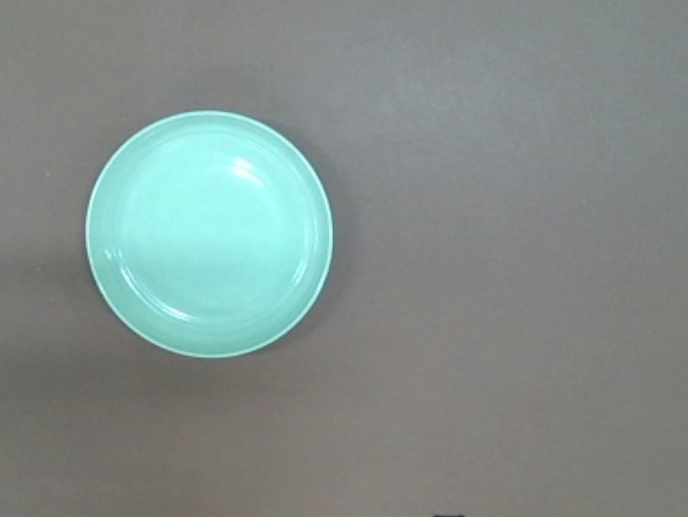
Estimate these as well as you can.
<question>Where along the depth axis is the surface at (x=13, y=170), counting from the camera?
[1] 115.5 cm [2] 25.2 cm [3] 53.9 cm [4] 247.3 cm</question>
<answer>[3]</answer>
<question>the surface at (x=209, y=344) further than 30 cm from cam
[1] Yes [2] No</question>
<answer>[1]</answer>
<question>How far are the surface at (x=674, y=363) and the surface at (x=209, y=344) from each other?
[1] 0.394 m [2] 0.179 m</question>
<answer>[1]</answer>
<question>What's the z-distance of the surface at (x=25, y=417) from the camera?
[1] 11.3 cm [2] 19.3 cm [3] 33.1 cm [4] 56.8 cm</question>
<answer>[4]</answer>
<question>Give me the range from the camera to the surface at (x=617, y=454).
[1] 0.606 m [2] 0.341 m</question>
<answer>[1]</answer>
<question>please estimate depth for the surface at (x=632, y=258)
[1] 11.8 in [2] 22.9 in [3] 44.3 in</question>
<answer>[2]</answer>
